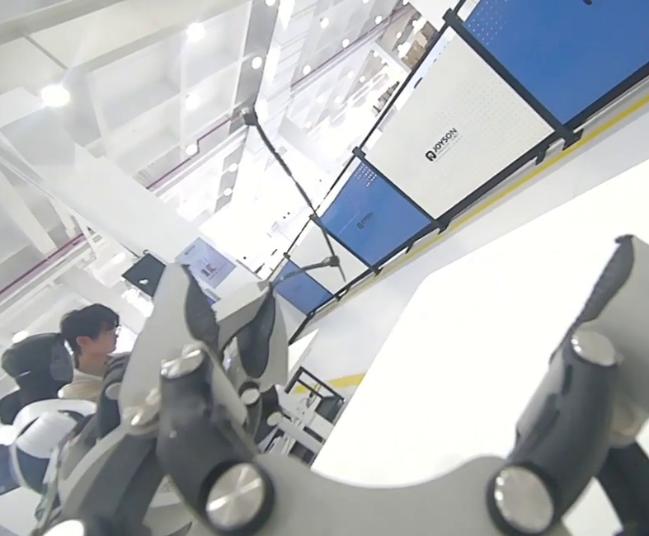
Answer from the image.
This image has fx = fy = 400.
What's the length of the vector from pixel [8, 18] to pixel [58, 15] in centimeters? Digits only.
58
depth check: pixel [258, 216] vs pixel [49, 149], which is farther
pixel [258, 216]
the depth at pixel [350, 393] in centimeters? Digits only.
249
